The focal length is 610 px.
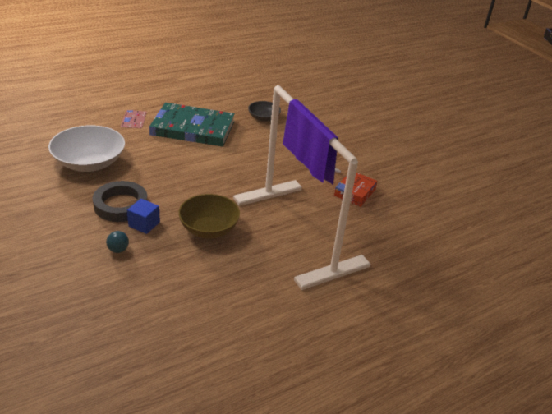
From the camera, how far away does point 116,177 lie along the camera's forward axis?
1392 millimetres

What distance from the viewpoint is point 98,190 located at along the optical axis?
131.2 cm

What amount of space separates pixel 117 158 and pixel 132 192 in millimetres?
112

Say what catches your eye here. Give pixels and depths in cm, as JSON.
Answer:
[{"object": "bowl", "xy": [261, 110], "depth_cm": 167.7}, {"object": "box", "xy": [360, 189], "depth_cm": 138.6}, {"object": "block", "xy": [143, 216], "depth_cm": 122.3}, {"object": "book", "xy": [192, 124], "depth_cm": 155.2}]

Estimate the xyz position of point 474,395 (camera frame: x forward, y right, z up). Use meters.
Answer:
(0.998, 0.329, -0.313)

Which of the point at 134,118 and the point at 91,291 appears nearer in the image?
the point at 91,291

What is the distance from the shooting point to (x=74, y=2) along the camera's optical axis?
2184 millimetres

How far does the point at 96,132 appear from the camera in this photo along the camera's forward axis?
4.819 feet

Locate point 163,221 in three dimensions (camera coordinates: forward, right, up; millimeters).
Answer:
(1285, -237, -30)

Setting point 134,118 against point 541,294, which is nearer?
point 541,294

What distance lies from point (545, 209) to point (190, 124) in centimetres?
89.4

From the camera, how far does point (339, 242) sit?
3.737 ft

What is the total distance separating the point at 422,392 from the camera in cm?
99.6

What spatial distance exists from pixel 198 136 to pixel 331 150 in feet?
1.672

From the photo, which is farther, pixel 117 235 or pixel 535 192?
pixel 535 192

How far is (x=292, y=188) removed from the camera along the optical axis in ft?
4.572

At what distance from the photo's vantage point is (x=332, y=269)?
1.183m

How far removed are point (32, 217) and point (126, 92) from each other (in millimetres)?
564
